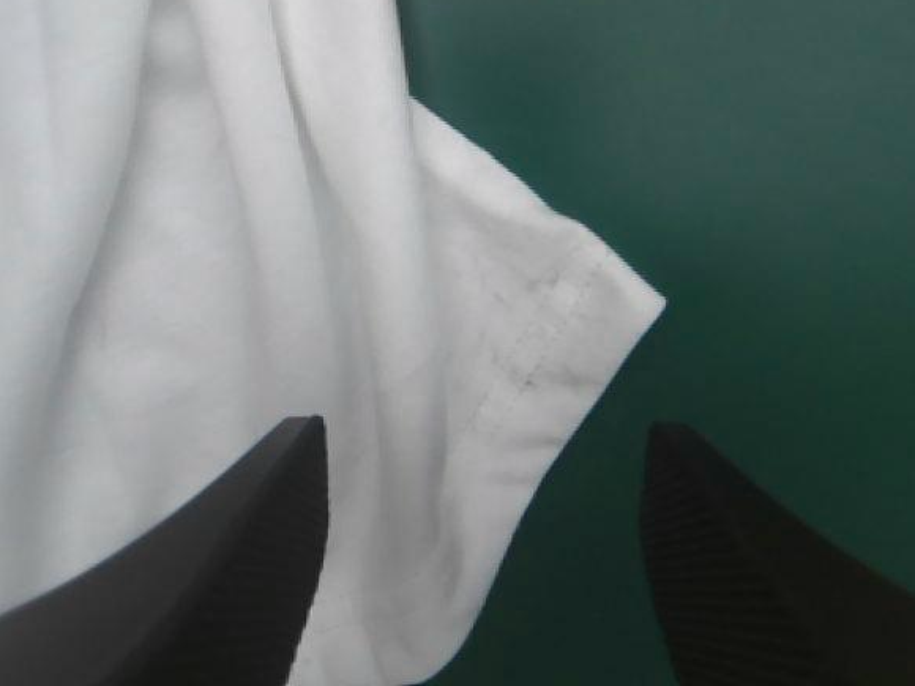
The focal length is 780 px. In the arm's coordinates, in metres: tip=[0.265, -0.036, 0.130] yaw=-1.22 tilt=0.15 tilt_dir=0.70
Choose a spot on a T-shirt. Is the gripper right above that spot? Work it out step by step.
T-shirt: pixel (234, 237)
Spot straight below the gripper: (494, 365)
Error right in the picture ≈ -0.056 m
Error up in the picture ≈ 0.027 m
Picture right, in the arm's axes = (cos(yaw), sin(yaw)) = (cos(-1.22), sin(-1.22)) = (0.344, -0.939)
Picture up, in the arm's axes = (-sin(yaw), cos(yaw)) = (0.939, 0.344)
Move = error right · picture right + error up · picture up = -0.056 · (0.344, -0.939) + 0.027 · (0.939, 0.344) = (0.006, 0.062) m
New position = tip + move = (0.265, -0.036) + (0.006, 0.062) = (0.271, 0.026) m
Distance to move = √(0.006² + 0.062²) = 0.062 m
Lined up (within 0.02 m)? 0.062 ≥ 0.02, so no
